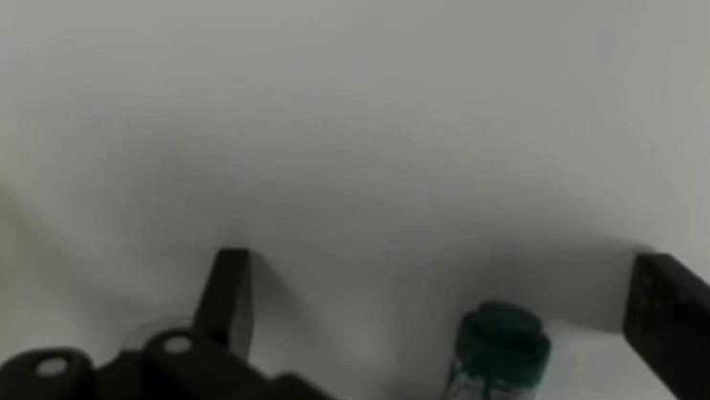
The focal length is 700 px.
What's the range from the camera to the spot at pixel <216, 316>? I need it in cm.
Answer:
13 centimeters from the camera.
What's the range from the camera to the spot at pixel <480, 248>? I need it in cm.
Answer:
16 centimeters from the camera.
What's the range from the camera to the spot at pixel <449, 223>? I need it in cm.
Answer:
16 centimeters from the camera.
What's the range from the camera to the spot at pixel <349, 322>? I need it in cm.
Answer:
17 centimeters from the camera.
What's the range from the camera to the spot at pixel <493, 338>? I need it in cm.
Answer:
15 centimeters from the camera.
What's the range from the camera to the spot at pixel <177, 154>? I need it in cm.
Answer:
15 centimeters from the camera.
